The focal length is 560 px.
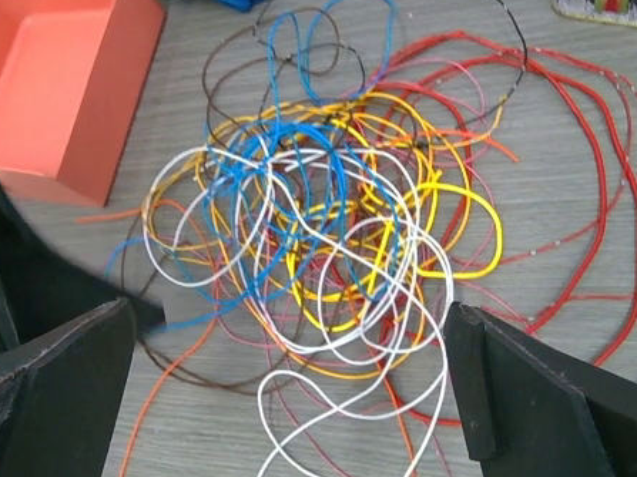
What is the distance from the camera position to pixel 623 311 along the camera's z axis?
0.31 meters

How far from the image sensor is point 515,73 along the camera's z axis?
372 mm

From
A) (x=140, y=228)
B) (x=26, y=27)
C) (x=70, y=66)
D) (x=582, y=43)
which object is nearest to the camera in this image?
(x=582, y=43)

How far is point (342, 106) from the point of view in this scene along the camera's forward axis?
0.39m

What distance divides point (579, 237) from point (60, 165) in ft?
1.14

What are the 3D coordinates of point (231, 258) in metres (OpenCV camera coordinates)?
(-0.061, 0.014, 0.392)

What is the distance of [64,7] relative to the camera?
0.52 m

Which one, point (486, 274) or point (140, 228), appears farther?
point (140, 228)

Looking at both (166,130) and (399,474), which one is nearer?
(399,474)

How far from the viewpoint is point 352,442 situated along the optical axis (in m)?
0.33

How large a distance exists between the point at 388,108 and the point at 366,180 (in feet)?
0.23

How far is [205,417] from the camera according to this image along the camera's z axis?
36.2cm

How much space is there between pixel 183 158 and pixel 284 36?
12.5cm

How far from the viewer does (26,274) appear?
8.01 inches

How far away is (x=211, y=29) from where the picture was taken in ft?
1.54

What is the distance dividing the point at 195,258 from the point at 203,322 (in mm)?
48

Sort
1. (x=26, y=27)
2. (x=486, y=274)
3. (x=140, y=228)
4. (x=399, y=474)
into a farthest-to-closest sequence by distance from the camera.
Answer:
(x=26, y=27), (x=140, y=228), (x=486, y=274), (x=399, y=474)

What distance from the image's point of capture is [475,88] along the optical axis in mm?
377

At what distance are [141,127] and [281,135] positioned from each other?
14.7 centimetres

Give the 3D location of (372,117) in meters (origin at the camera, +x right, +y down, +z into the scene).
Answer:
(0.035, -0.079, 0.367)

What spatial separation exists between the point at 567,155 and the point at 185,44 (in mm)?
317

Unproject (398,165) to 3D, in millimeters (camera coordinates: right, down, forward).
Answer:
(48, -44, 341)
